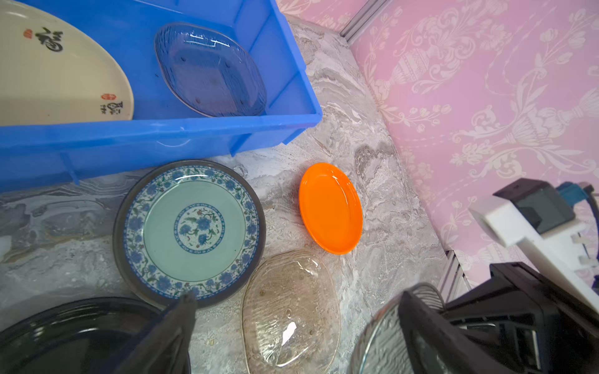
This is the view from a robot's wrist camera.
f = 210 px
- In a horizontally flipped print of this photo, which half, left or right, should you tell a friend to check for the teal plate near x=190, y=235?
- Right.
- Say someone nudges the cream plate near x=63, y=81 straight away from the middle of the picture. Would it slide right or left?
- Left.
